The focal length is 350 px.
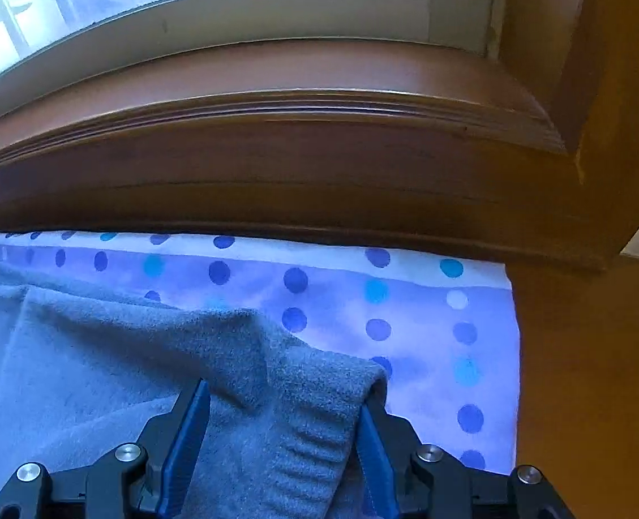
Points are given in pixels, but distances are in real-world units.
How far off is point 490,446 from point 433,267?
0.312ft

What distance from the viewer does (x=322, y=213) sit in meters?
0.195

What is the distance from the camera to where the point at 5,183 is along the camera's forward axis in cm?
19.7

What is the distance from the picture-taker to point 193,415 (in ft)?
0.289

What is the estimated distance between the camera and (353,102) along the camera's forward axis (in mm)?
158

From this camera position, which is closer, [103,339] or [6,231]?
[103,339]

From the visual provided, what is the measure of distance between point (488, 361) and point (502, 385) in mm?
14

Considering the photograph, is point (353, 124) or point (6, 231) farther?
point (6, 231)

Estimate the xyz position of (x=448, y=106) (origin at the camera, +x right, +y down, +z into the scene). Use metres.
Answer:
(0.066, -0.076, 0.153)

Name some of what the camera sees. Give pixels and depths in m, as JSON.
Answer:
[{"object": "dotted sheet", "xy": [431, 303], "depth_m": 0.167}, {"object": "grey sweater", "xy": [74, 359], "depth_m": 0.143}]

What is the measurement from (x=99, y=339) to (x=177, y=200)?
97 millimetres

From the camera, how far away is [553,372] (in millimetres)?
149

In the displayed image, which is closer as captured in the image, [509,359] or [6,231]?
[509,359]

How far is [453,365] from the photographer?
0.149 m

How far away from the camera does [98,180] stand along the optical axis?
0.631ft

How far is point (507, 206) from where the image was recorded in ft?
0.567

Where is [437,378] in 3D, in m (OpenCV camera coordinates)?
(0.056, 0.053, 0.146)

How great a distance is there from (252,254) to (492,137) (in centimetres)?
13.9
